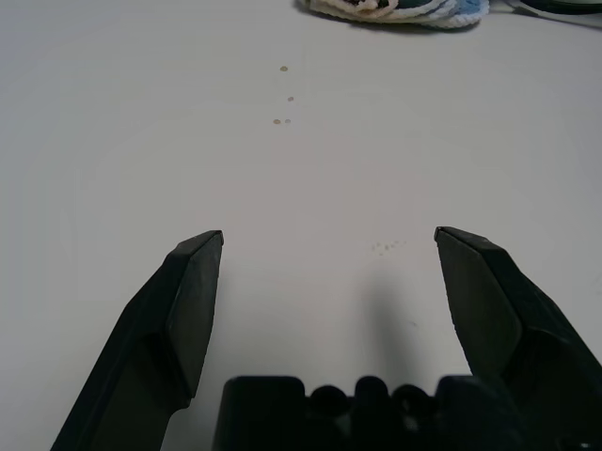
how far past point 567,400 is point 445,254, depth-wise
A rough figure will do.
2 inches
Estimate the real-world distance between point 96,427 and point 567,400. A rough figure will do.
3 inches
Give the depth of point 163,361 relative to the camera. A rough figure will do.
3 inches
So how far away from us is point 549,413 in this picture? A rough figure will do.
3 inches
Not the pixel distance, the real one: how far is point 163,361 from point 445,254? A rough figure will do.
3 inches
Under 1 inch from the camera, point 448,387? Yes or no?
no
